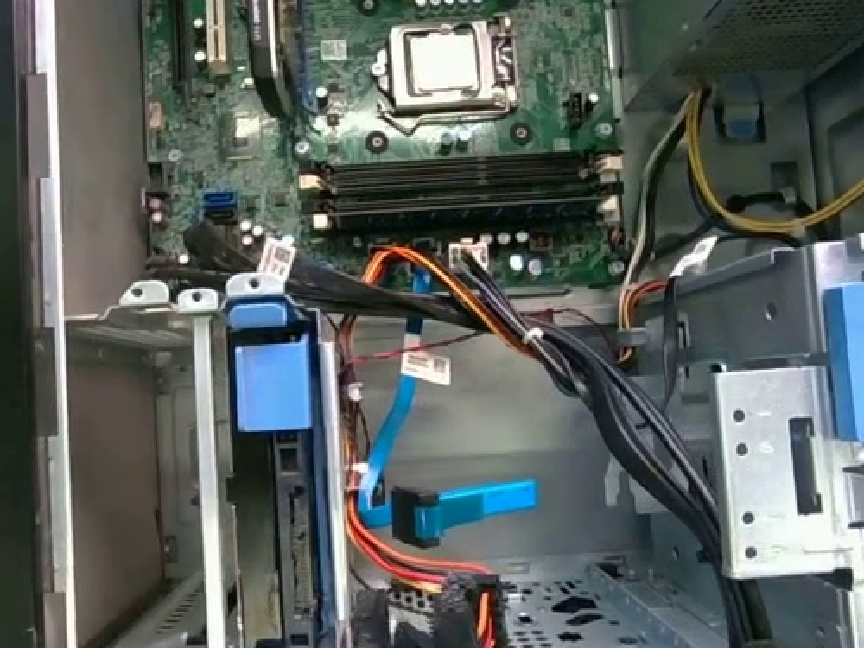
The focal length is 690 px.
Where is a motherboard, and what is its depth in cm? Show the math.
Location: (362, 88)
Edge pixels: (147, 108), (614, 108)
Apparent size = 614 − 147 = 467 px
Actual size ≈ 24.2 cm
Distance from the camera = focal length × actual size ÷ apparent size = 690 × 24.2 ÷ 467 = 35.8 cm
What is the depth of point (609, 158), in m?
0.334
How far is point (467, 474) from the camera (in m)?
0.362
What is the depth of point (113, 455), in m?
0.295
